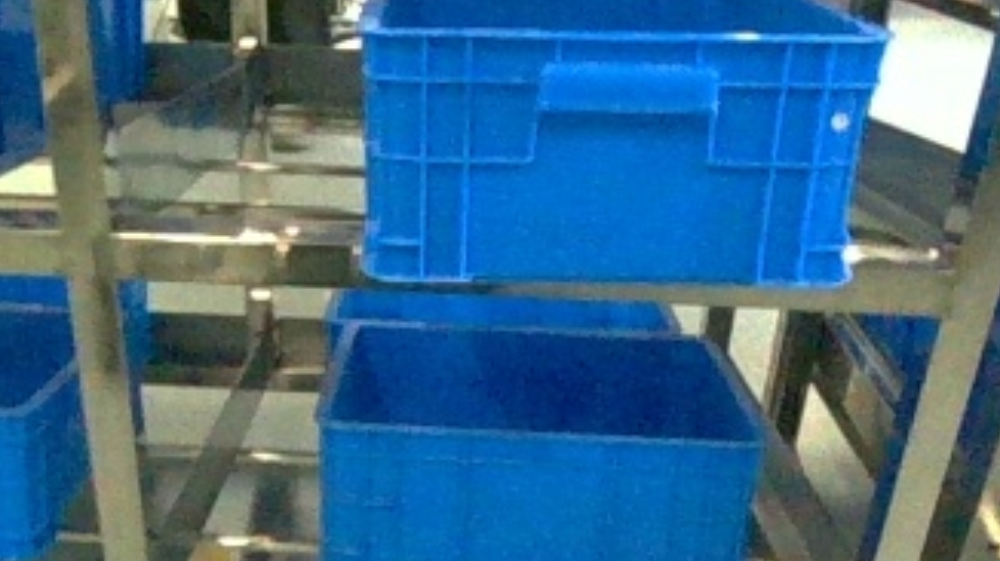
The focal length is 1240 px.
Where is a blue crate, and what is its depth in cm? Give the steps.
Location: (562, 461)
Edge pixels: (324, 452), (760, 468)
Size in the image = sqrt((760 - 324)^2 + (468 - 452)^2) = 436 px
True size ≈ 40.6 cm
Distance = focal length * true size / size in the image = 1240 * 40.6 / 436 = 115.5 cm
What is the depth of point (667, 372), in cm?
143.3
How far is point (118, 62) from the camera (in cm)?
146.6
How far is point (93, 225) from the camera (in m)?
0.90
